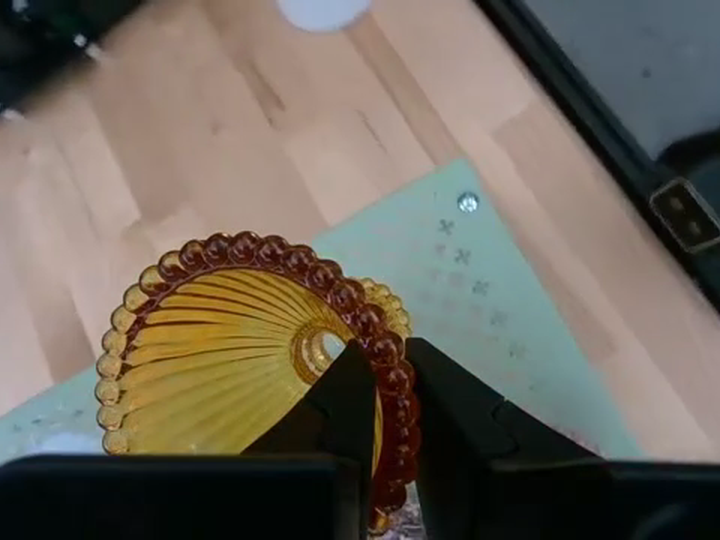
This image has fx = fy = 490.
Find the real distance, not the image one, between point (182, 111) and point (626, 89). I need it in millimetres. Straight line: 369 mm.
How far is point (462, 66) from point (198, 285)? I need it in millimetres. I'd say 350 mm.
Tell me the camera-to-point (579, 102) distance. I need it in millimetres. Approximately 368 mm.
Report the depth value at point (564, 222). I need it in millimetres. 357 mm.
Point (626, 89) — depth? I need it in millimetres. It's 378 mm away.
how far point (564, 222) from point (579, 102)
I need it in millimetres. Roughly 93 mm in a straight line.
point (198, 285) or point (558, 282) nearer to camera I'd say point (198, 285).
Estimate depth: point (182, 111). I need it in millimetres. 435 mm.
